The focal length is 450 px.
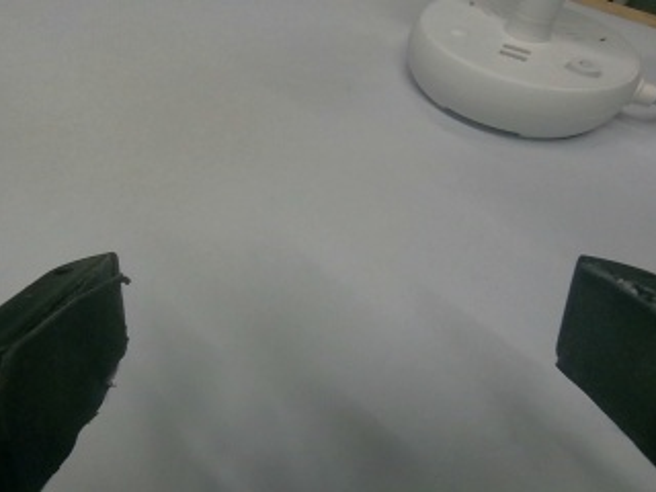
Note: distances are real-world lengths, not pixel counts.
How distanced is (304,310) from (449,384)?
5.1cm

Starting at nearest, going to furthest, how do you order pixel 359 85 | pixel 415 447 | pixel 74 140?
pixel 415 447, pixel 74 140, pixel 359 85

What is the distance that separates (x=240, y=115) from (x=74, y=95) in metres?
0.08

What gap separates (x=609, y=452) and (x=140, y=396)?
13.7 cm

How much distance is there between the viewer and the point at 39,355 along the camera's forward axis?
0.06 m

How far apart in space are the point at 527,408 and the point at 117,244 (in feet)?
0.48

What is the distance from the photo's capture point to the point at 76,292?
0.229ft

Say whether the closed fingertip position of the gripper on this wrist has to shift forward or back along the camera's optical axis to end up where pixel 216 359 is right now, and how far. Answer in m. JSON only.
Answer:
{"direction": "forward", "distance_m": 0.023}

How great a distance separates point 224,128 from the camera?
0.692 ft

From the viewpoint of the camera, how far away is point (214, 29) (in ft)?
0.89

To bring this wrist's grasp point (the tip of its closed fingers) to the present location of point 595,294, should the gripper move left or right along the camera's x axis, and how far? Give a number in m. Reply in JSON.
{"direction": "right", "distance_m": 0.046}

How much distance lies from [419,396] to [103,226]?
0.13 meters

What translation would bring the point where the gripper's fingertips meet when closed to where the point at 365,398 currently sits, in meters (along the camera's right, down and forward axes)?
(0.011, 0.039, 0.022)

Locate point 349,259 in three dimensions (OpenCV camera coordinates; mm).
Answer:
(8, 5, 169)

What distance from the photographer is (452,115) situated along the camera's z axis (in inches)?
9.44

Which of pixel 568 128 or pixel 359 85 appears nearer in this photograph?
pixel 568 128

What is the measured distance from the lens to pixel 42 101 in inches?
8.17

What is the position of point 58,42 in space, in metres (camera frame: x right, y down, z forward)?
(-0.155, -0.117, 0.244)

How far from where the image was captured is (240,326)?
144mm

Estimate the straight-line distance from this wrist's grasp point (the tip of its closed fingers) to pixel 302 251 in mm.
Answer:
57

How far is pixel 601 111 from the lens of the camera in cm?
22.0

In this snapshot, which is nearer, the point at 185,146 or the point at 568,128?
the point at 185,146

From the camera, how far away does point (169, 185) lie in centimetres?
18.1

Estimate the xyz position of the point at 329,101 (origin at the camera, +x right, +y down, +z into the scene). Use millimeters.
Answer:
(0, -76, 236)

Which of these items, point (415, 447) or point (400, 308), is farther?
point (400, 308)

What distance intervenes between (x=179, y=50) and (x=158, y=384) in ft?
0.66

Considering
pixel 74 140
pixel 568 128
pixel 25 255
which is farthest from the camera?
pixel 568 128
